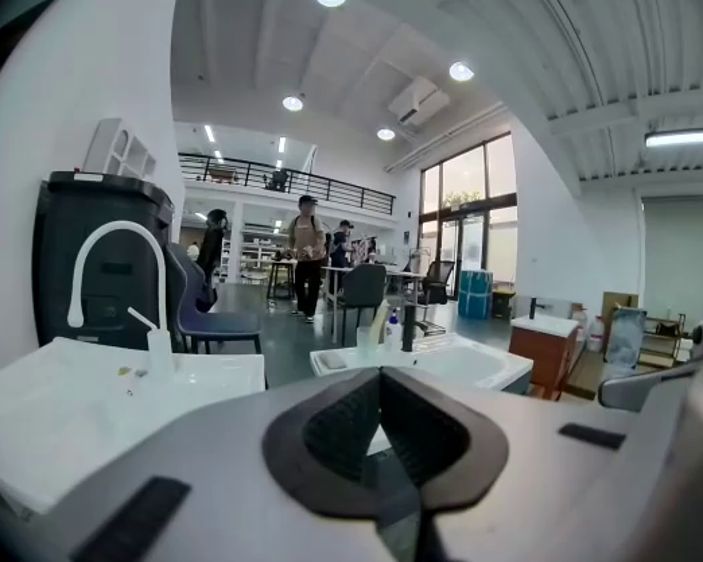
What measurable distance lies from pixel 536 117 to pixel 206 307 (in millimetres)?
3335

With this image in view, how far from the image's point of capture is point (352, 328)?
236.2cm

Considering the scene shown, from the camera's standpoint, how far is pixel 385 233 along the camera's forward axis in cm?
653.9

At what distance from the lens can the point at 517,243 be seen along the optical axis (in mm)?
3138

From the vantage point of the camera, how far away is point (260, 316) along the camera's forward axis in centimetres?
257.0

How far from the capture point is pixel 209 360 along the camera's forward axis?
467 millimetres

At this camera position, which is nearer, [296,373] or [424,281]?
[296,373]

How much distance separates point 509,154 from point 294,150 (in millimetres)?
5679

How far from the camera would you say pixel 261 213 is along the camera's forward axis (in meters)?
5.240

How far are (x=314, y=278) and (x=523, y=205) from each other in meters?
4.036

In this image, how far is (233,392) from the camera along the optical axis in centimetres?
40.4

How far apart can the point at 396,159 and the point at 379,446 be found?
7.358m

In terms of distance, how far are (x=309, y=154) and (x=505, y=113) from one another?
528.8 centimetres

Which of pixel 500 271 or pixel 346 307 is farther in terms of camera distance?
pixel 500 271

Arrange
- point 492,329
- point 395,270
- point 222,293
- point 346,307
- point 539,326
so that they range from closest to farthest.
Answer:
point 539,326, point 346,307, point 395,270, point 492,329, point 222,293

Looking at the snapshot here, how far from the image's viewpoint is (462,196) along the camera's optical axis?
4.500 m

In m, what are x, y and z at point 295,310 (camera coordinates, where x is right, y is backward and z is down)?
(-0.833, -3.006, 0.443)

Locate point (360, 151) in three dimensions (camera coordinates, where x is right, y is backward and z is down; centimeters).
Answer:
(19.7, -560.0, -399.2)

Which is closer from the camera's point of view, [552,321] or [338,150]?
[552,321]

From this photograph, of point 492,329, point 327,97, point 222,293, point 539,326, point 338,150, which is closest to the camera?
point 539,326

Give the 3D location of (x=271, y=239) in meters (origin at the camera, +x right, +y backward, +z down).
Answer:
(-2.215, -5.408, -1.126)

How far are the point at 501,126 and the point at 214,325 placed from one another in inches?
232.06

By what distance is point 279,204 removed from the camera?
521.0 cm
